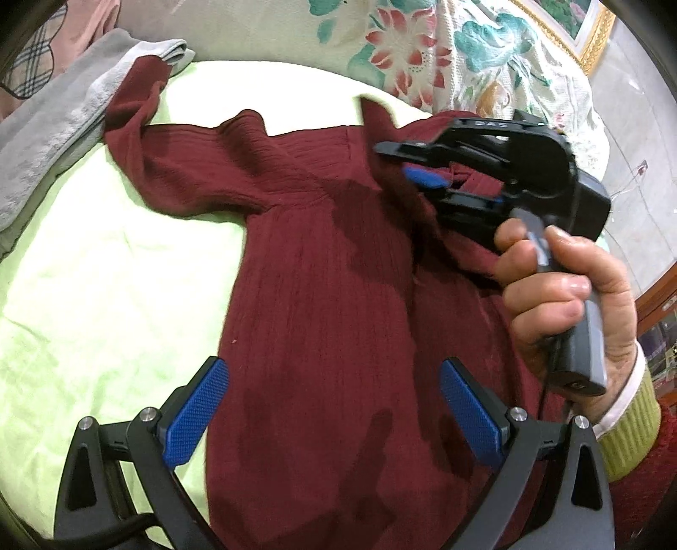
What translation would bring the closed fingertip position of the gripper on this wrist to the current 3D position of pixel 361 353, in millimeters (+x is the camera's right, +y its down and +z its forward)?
(19, 14, 44)

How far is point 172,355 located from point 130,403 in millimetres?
47

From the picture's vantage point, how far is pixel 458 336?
0.213 m

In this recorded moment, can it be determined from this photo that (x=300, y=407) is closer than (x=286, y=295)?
Yes

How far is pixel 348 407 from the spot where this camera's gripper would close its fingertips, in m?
0.051

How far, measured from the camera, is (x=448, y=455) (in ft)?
0.494

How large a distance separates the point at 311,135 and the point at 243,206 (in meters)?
0.157

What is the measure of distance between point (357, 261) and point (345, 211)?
55mm

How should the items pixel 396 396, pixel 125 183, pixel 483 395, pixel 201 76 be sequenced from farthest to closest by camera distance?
pixel 201 76 → pixel 125 183 → pixel 396 396 → pixel 483 395

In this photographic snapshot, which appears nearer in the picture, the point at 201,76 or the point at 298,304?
the point at 298,304

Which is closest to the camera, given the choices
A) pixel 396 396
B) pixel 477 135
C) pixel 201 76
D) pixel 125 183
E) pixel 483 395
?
pixel 483 395

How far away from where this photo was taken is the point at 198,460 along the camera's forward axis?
114 mm

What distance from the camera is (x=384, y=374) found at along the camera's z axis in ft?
0.564

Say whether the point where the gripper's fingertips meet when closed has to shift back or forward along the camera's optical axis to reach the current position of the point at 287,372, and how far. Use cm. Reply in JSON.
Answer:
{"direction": "forward", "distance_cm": 2.2}

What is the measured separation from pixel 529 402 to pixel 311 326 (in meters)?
0.233

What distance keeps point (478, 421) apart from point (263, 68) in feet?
1.824

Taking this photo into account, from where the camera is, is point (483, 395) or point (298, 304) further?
point (298, 304)

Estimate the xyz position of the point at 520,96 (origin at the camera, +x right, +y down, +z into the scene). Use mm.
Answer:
(466, -468, 397)

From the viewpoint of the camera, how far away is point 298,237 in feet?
0.674

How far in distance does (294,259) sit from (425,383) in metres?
0.136

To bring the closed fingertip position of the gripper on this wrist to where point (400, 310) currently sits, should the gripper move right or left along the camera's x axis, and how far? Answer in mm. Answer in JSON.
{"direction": "right", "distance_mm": 52}

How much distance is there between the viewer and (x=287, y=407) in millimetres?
142

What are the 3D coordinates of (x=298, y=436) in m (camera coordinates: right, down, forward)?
(-0.021, 0.091, 0.135)

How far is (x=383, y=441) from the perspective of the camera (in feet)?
0.485

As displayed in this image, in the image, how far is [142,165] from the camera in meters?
0.184

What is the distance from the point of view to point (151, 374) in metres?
0.130

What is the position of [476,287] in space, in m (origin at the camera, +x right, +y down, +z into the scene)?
(0.154, 0.005, 0.253)
